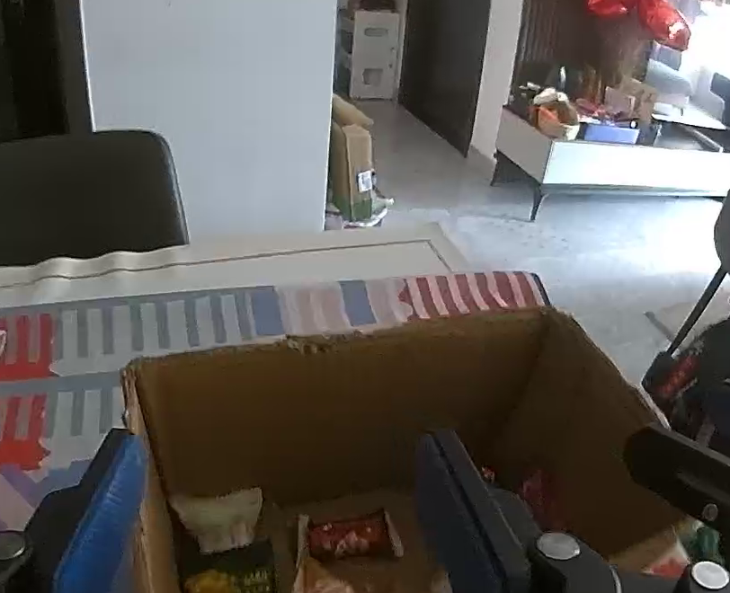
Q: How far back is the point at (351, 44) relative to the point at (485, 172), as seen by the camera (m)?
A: Something like 0.597 metres.
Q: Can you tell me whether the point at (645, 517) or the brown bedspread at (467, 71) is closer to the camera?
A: I'd need a view that shows the brown bedspread, and this one doesn't.
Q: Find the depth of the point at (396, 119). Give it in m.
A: It's roughly 3.268 metres from the lens.
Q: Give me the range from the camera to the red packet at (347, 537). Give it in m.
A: Depth: 0.309 metres.
